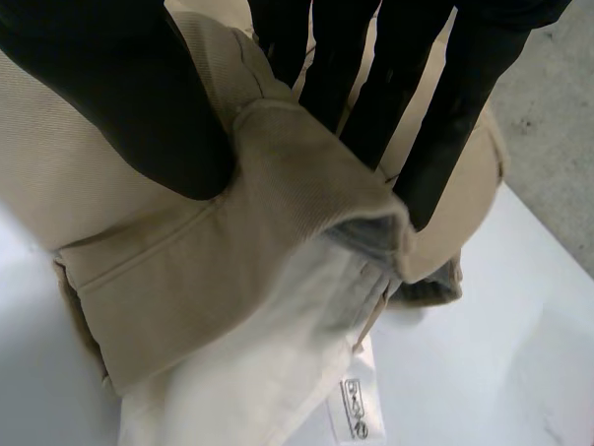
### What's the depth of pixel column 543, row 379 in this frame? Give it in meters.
Looks like 0.319m.

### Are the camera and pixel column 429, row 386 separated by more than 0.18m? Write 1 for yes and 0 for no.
1

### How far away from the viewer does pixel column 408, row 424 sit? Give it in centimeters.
The depth is 21.9cm.

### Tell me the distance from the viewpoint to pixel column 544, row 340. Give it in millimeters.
360mm, roughly.

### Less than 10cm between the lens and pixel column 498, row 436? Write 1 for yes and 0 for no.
0

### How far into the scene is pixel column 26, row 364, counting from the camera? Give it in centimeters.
It's roughly 14.8cm from the lens.

